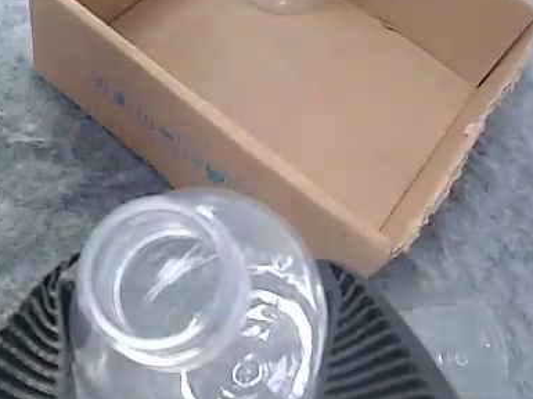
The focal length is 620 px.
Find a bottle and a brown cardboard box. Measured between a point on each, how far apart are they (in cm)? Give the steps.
Bottle: at (200, 306), depth ≈ 11.7 cm
Brown cardboard box: at (341, 112), depth ≈ 31.7 cm
Offset across the image ≈ 8.4 cm
Depth offset = 31.7 − 11.7 = 20.0 cm
Straight-line distance = √(offset across the image² + depth offset²) = √(8.4² + 20.0²) = 21.7 cm
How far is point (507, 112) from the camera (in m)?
0.323
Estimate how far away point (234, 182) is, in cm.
23.9
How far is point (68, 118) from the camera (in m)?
0.279
